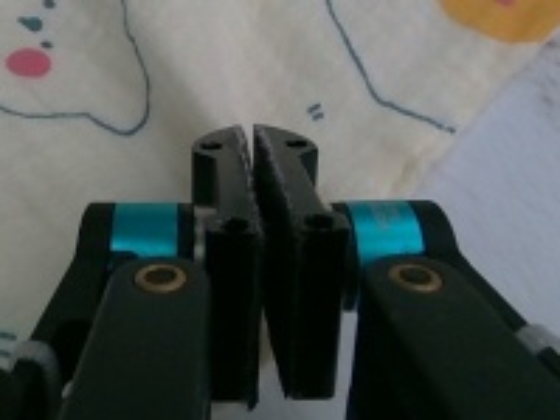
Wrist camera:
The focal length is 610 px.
Any idea how far the cloth at (40, 1) is from the surface at (83, 238)? -> 0.072 meters
Any idea how far the surface at (164, 263) is from the surface at (552, 229)? -> 0.086 meters
Any idea how far the surface at (530, 221) is from the surface at (336, 204)? -> 0.059 meters
Any idea how far the surface at (491, 131) is from the surface at (361, 119)? -> 0.027 meters
Depth estimate for the cloth at (40, 1), please. -> 0.125 meters
how far away is the surface at (530, 221) from the camera in this shot -> 0.128 meters
Pick the farther one: the surface at (491, 131) or the surface at (336, 204). -> The surface at (491, 131)
